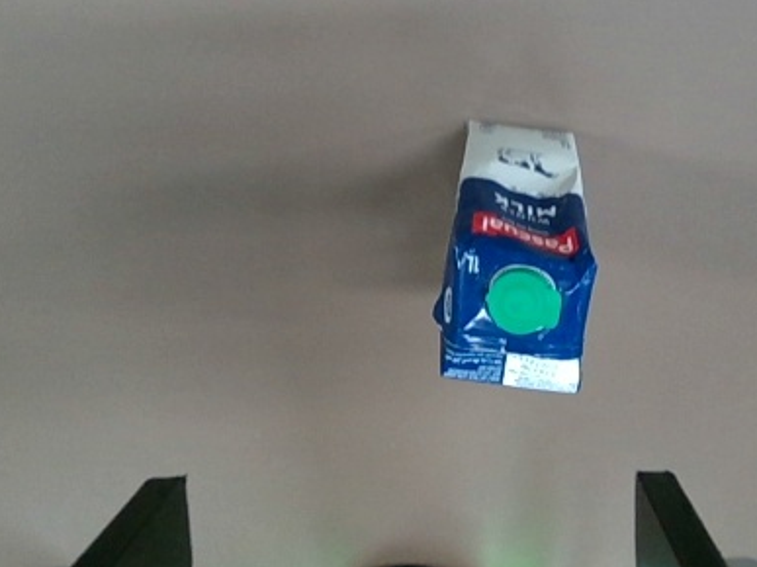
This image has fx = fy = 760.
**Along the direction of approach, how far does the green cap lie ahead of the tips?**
about 194 mm

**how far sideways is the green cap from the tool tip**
42 mm right

